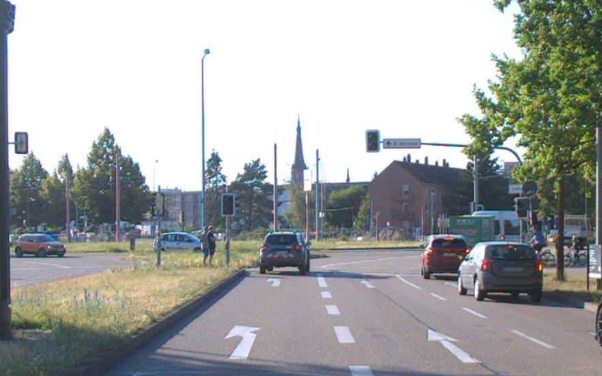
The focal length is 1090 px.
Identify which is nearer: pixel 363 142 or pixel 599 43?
pixel 599 43

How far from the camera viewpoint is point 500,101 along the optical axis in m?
33.4

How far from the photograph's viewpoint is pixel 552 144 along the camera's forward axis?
106 ft

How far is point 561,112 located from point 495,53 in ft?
29.2

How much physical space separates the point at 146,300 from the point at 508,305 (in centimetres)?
878

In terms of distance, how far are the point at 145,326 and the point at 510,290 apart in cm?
1385

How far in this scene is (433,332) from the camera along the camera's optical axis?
58.6ft

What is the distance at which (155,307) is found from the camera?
20.0 m

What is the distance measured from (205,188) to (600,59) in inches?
1218

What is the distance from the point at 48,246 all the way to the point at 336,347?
5901 centimetres

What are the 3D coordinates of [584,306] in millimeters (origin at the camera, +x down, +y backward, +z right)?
(2650, -25611, 6631)

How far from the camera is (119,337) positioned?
14138 millimetres

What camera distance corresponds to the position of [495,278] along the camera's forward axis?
89.1 ft

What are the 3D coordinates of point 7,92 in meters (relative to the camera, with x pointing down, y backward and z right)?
(-1.22, -14.69, -3.94)

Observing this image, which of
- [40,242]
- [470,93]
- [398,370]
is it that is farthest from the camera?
[40,242]

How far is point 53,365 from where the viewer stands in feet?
35.8

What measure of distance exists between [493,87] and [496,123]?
7.26 ft

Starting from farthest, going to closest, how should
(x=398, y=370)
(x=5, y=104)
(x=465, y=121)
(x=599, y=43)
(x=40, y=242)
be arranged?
(x=40, y=242) → (x=465, y=121) → (x=599, y=43) → (x=5, y=104) → (x=398, y=370)

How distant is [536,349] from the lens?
15.6 meters

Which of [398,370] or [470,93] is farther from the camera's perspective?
[470,93]

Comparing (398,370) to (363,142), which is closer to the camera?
(398,370)

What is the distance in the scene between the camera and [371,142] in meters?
50.3

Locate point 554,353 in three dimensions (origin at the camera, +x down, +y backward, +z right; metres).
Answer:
(2.20, -15.19, 3.54)
